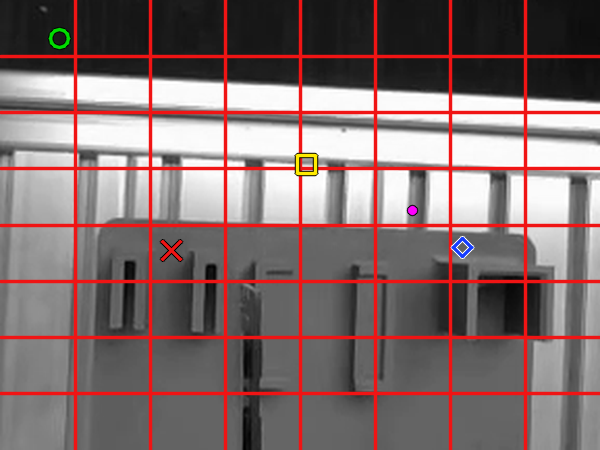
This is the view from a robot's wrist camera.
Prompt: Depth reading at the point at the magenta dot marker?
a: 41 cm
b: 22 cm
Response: a

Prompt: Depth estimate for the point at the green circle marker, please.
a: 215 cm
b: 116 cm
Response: b

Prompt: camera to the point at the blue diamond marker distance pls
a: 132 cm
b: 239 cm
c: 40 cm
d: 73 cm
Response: c

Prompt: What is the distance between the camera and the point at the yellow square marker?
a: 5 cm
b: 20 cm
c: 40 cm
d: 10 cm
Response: c

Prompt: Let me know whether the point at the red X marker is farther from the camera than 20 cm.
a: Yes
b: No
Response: a

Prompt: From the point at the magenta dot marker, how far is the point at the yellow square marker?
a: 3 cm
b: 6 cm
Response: b

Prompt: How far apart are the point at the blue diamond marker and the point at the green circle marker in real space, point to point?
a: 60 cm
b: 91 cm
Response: b

